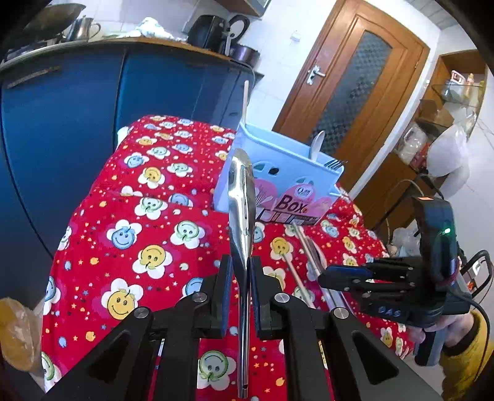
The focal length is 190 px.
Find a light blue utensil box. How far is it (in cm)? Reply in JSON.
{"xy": [278, 182], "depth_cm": 23.2}
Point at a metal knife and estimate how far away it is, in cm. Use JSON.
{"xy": [242, 210], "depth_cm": 13.3}
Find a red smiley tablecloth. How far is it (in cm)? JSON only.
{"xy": [123, 247], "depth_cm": 16.6}
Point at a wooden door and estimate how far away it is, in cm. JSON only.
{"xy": [355, 83], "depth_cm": 102.4}
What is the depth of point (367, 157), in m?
1.306
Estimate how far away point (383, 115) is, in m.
1.063
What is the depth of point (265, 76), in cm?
126.8
